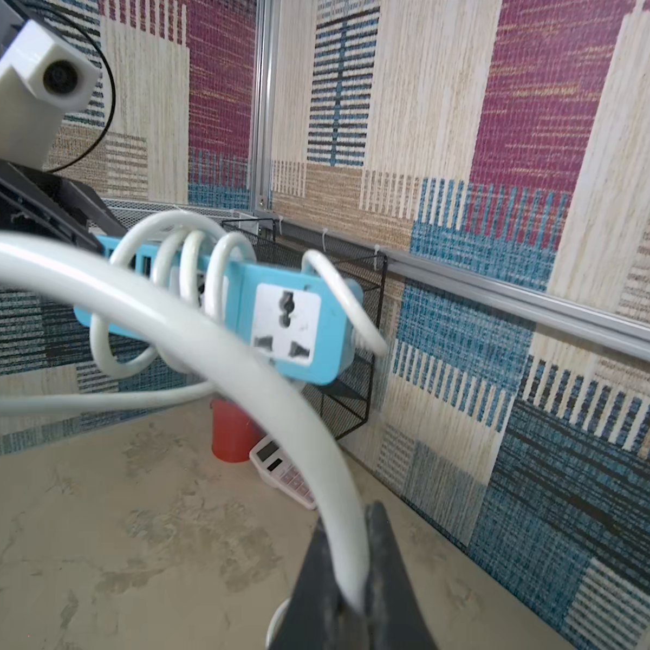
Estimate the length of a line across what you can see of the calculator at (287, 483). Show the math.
Physical size ≈ 14.1 cm
Endpoints: (256, 444), (308, 509)
Size in the image = √((308 − 256)² + (509 − 444)²) = 83 px
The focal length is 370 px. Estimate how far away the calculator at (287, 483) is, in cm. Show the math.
Depth = focal length × physical size ÷ size in the image = 370 × 14.1 ÷ 83 = 62.9 cm
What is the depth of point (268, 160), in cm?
81.6
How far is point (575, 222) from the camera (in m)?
0.424
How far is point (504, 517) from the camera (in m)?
0.539
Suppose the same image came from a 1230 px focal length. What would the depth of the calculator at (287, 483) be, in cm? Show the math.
Depth = focal length × physical size ÷ size in the image = 1230 × 14.1 ÷ 83 = 209.0 cm
